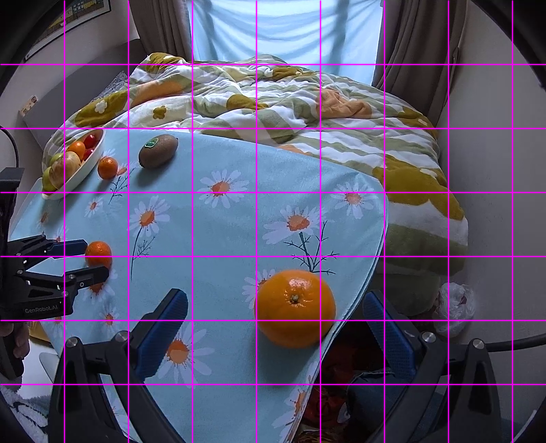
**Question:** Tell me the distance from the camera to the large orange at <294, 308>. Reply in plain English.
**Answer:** 4.9 inches or so.

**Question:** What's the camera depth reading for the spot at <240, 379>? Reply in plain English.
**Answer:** 5.5 inches.

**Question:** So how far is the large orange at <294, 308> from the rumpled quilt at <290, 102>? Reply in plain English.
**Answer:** That's roughly 26.3 inches.

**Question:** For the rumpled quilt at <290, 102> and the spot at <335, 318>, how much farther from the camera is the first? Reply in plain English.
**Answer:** It's 18.0 inches farther away.

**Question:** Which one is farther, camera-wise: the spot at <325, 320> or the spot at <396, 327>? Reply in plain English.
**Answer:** Farther: the spot at <325, 320>

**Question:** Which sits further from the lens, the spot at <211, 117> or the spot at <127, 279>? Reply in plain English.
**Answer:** The spot at <211, 117> is deeper.

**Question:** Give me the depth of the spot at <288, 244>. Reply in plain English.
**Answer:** Around 7.9 inches.

